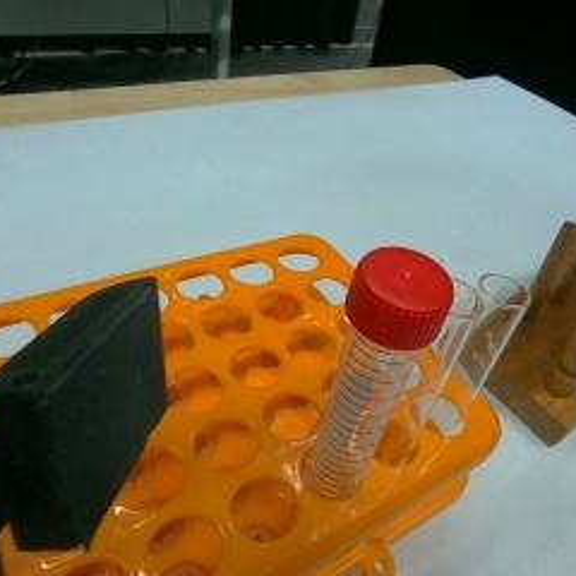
Operator: From the camera, how far is the red cap at (399, 301)? Roughly is fine.
Robot: 10 centimeters
Operator: please estimate depth for the orange rack
Roughly is fine.
Robot: 14 centimeters
Operator: Would the red cap at (399, 301) make it through a 3.6 centimeters-wide passage? (yes/no)
Robot: Yes
Operator: Now find how far the red cap at (399, 301) is from the orange rack at (214, 512). Roughly is fine.
Robot: 8 centimeters
